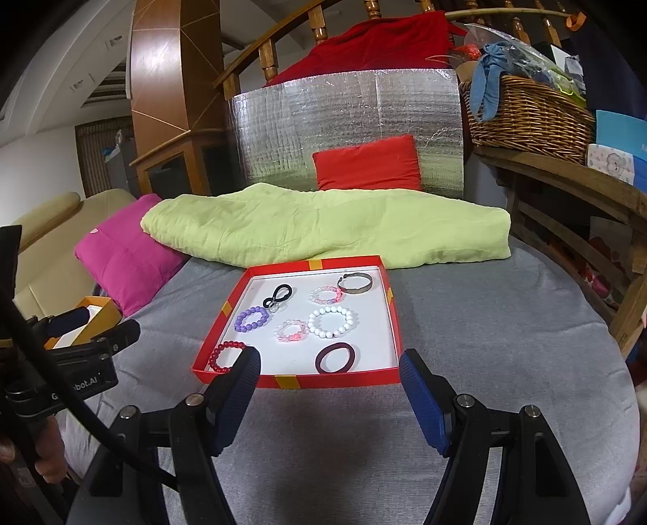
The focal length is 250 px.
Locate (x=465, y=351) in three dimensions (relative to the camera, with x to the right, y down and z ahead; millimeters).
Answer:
(178, 87, 278)

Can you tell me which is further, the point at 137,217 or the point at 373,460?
the point at 137,217

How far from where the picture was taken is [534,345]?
0.831 ft

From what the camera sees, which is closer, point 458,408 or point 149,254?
point 458,408

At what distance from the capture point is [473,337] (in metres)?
0.295

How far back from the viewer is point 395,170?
826 mm

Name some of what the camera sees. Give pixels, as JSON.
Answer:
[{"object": "wicker basket", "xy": [526, 117]}]

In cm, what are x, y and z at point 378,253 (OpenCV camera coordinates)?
(9.9, -6.1, 47.8)

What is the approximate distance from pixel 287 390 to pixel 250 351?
19.1 cm

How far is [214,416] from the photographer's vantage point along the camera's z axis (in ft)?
0.213

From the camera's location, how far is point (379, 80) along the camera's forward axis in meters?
0.713

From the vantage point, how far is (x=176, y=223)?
510 millimetres

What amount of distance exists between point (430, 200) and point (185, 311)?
572 mm

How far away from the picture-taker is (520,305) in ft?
1.064

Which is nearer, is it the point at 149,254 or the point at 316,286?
the point at 316,286

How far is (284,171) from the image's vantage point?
1.020 m

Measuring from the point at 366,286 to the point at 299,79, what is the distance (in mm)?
922

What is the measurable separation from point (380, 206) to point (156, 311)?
550mm
